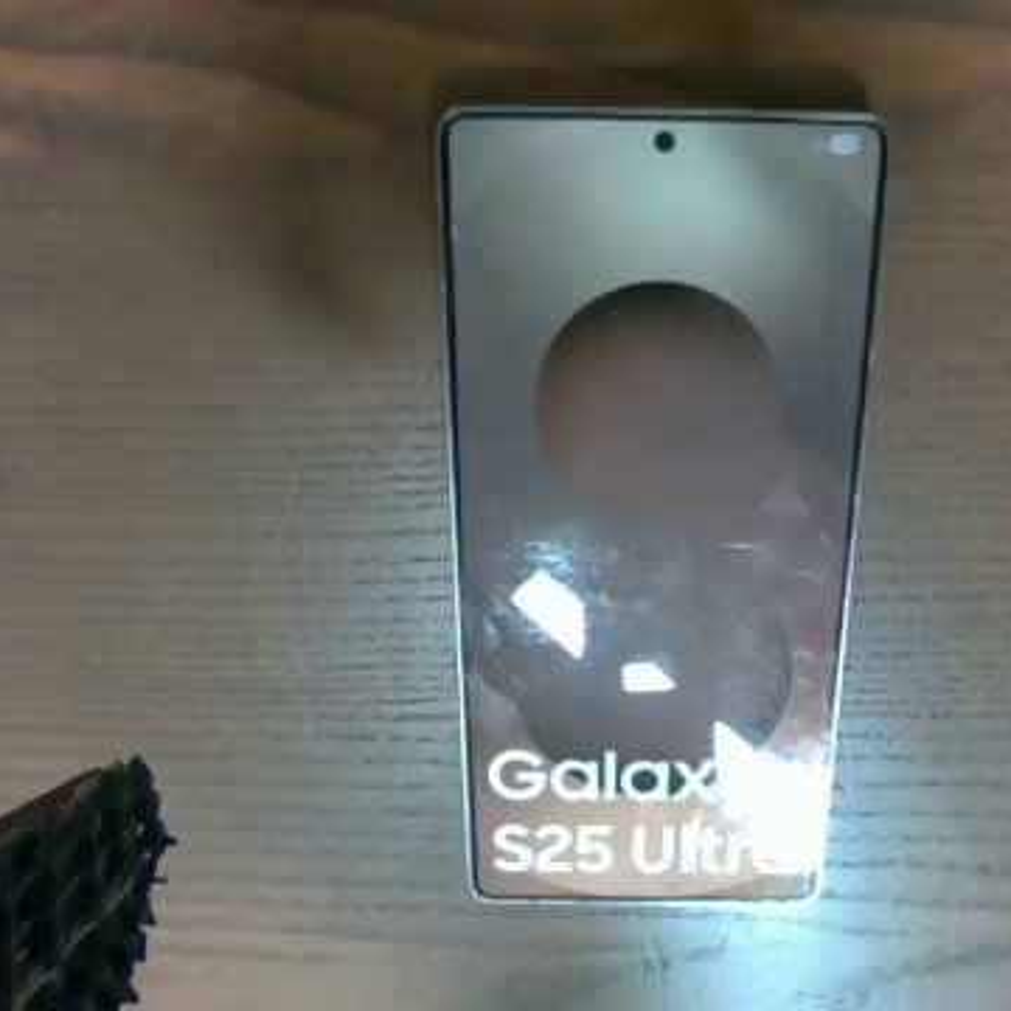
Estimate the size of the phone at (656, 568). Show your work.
Actual size ~ 15.9 cm
Edge pixels: (652, 898), (663, 109)
Apparent size = sqrt((663 - 652)**2 + (898 - 109)**2) = 789 px
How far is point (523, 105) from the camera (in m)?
0.16
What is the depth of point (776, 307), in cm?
16.1
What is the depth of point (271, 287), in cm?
16.7
